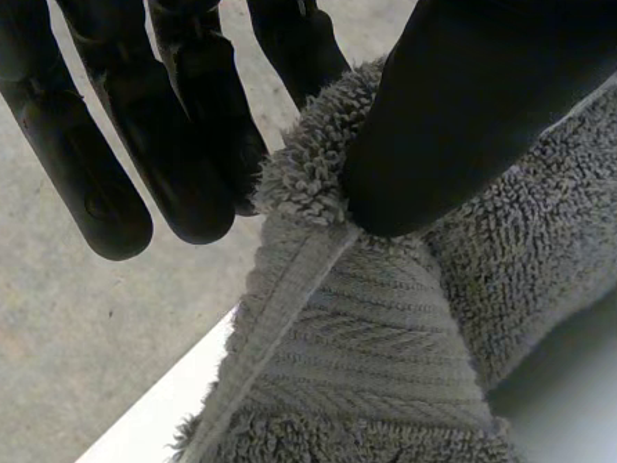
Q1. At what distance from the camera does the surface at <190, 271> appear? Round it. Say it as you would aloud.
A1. sixty-seven centimetres

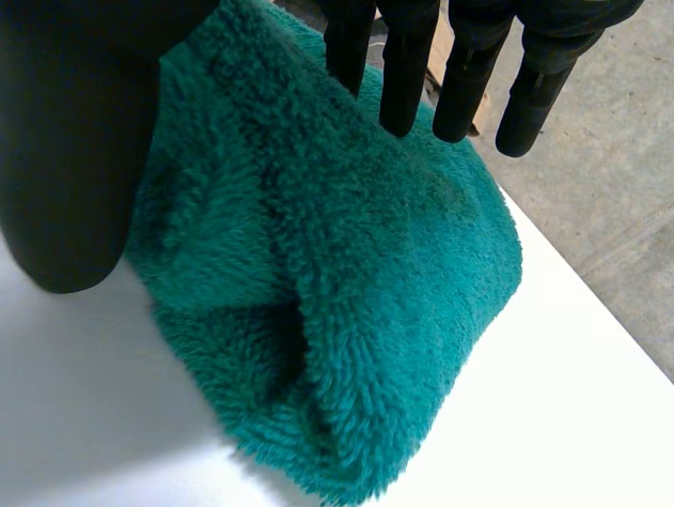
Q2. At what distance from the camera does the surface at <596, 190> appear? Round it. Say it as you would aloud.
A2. sixty-one centimetres

